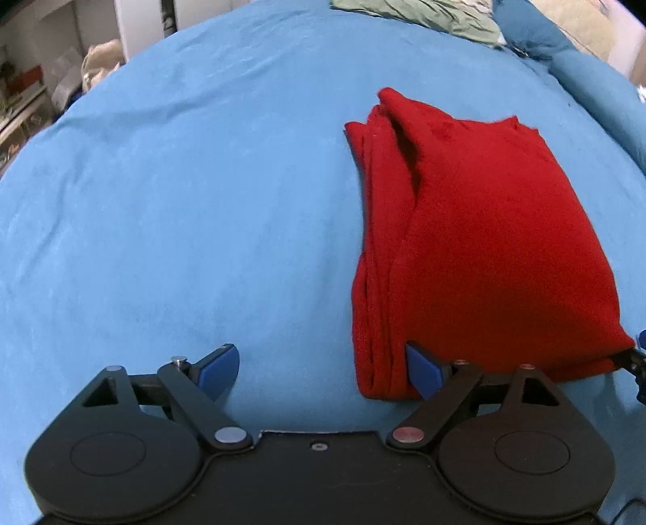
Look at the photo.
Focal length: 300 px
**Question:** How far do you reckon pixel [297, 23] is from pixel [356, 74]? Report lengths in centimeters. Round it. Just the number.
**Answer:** 35

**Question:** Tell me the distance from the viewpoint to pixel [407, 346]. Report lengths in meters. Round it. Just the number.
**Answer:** 0.13

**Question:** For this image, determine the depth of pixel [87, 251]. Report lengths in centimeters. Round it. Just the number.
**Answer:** 15

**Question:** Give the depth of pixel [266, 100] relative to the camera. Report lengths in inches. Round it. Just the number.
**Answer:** 10

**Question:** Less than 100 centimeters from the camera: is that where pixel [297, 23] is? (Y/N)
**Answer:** Y

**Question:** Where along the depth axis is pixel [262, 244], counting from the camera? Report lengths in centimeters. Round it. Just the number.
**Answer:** 17

